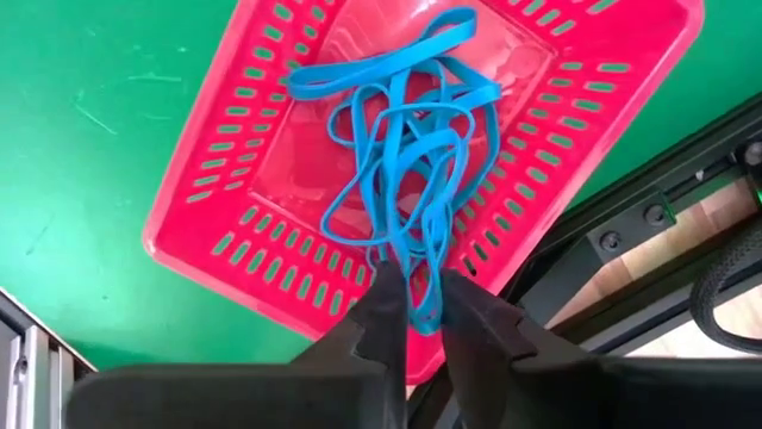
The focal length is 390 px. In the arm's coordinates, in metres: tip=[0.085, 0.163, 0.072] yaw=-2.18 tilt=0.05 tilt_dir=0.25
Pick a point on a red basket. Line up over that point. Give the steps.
Red basket: pixel (226, 227)
Where the gripper would land: (416, 219)
Gap right in the image ~ -0.079 m
Gap up in the image ~ -0.003 m
Image right, in the arm's axes = (cos(yaw), sin(yaw)) = (cos(-2.18), sin(-2.18)) = (-0.572, -0.820)
Image up, in the arm's axes = (-sin(yaw), cos(yaw)) = (0.820, -0.572)
Move = gap right * image right + gap up * image up = -0.079 * (-0.572, -0.820) + (-0.003) * (0.820, -0.572) = (0.043, 0.066) m
Target = tip + move = (0.085, 0.163) + (0.043, 0.066) = (0.128, 0.229) m
Length of the move = sqrt(0.043**2 + 0.066**2) = 0.079 m
Lined up before the move (within 0.02 m)? 0.079 >= 0.02, so no
